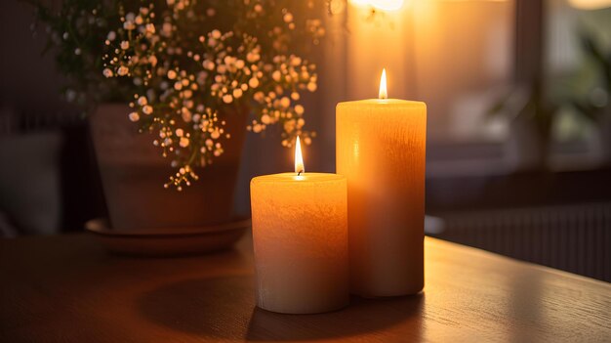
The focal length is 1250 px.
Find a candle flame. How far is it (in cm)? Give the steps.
Position in the image: (299, 158)
Endpoints: (297, 136), (299, 174)
Apparent span = √((299 - 297)² + (174 - 136)²) = 38 px
Physical span ≈ 2.8 cm
Distance = focal length · physical span / apparent span = 1250 · 2.8 / 38 = 92.1 cm
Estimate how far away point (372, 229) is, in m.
0.935
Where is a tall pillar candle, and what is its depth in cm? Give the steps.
Position in the image: (385, 191)
Endpoints: (383, 71), (388, 294)
Apparent span = √((388 - 383)² + (294 - 71)²) = 223 px
Physical span ≈ 16.7 cm
Distance = focal length · physical span / apparent span = 1250 · 16.7 / 223 = 93.6 cm
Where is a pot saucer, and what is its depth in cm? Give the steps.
Position in the image: (169, 237)
Endpoints: (87, 230), (243, 234)
Apparent span = √((243 - 87)² + (234 - 230)²) = 156 px
Physical span ≈ 14.0 cm
Distance = focal length · physical span / apparent span = 1250 · 14.0 / 156 = 112.2 cm
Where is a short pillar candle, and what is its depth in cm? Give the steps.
Position in the image: (300, 240)
Endpoints: (296, 152), (304, 313)
Apparent span = √((304 - 296)² + (313 - 152)²) = 161 px
Physical span ≈ 11.5 cm
Distance = focal length · physical span / apparent span = 1250 · 11.5 / 161 = 89.3 cm
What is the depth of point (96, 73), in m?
1.137
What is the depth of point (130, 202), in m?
1.126
